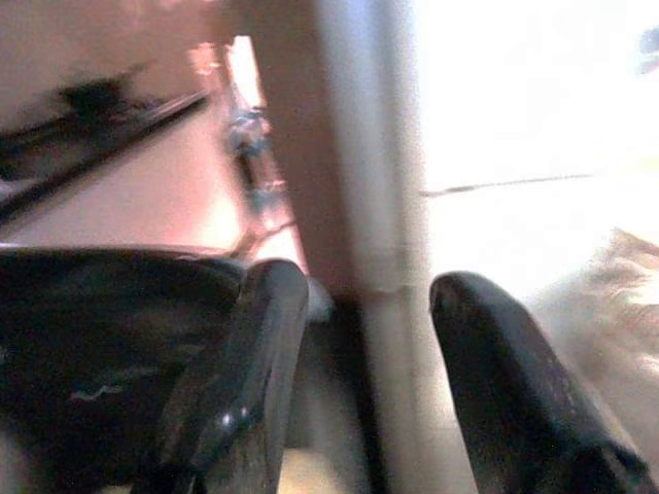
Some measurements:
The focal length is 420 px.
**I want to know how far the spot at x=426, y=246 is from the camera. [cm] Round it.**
Roughly 33 cm from the viewpoint.

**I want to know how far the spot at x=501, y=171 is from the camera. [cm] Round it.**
That's 26 cm.

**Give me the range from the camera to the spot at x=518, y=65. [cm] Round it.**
Maybe 23 cm.

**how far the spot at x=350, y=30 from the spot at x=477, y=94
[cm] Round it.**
Around 8 cm.

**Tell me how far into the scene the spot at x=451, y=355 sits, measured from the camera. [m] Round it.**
Roughly 0.09 m.

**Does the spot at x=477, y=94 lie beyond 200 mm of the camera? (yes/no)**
Yes

